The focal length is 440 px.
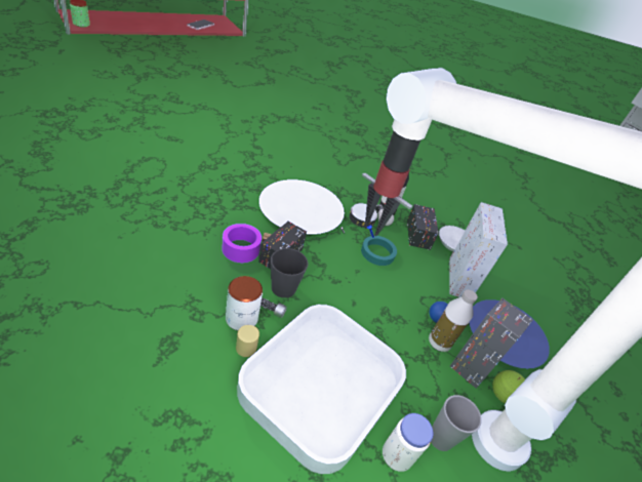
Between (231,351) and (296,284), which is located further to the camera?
(296,284)

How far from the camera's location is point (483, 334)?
925mm

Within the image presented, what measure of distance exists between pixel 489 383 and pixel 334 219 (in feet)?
2.010

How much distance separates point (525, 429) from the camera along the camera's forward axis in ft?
2.570

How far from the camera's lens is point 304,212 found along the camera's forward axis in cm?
133.9

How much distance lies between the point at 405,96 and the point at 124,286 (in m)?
0.746

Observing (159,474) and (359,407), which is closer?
(159,474)

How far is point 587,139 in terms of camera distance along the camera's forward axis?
1.883 feet

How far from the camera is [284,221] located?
4.218 ft

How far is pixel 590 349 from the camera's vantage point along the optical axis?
66.0 cm

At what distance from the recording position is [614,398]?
3.470ft

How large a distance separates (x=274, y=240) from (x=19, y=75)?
1.267 m

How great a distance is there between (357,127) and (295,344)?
1136 mm

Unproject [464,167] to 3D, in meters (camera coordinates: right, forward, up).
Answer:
(0.581, 1.771, 0.298)

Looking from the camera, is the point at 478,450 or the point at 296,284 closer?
the point at 478,450

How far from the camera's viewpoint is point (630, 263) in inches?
59.13

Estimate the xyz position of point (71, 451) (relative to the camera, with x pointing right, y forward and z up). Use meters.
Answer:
(-0.425, 0.741, -0.358)

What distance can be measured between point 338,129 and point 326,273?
0.831 m

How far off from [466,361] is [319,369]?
334 millimetres

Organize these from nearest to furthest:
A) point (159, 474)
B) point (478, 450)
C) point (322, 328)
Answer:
point (159, 474) → point (478, 450) → point (322, 328)

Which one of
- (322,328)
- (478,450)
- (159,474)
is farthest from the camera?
(322,328)

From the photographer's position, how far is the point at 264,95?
6.198ft

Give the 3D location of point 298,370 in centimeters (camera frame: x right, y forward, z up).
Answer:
(-4.8, 93.7, -27.9)
